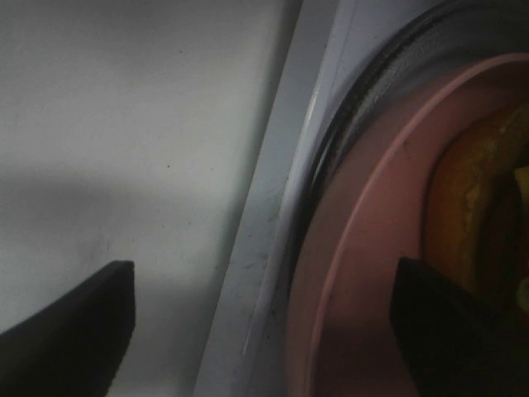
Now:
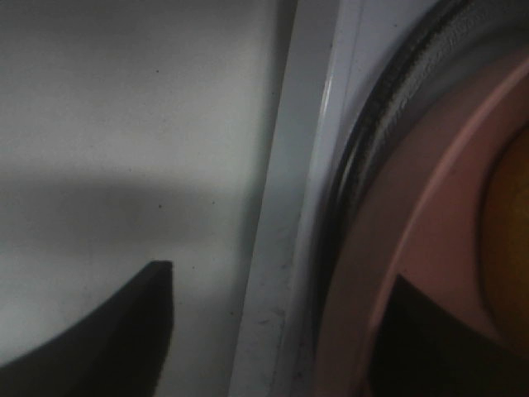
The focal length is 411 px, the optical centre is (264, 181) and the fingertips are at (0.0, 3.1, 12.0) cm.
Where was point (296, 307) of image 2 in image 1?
[277, 253]
